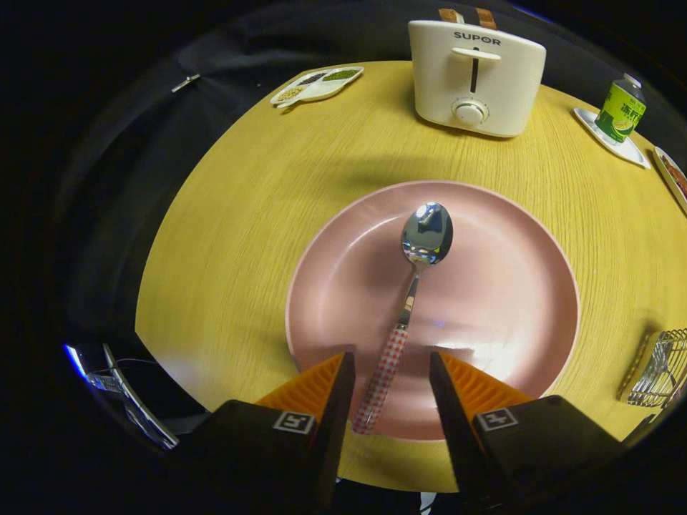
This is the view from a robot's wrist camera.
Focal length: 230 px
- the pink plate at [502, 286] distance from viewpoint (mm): 134
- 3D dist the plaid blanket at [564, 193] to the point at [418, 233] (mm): not in frame
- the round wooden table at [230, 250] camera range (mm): 224
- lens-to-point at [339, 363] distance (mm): 123
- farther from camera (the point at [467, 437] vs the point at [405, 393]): point at [405, 393]
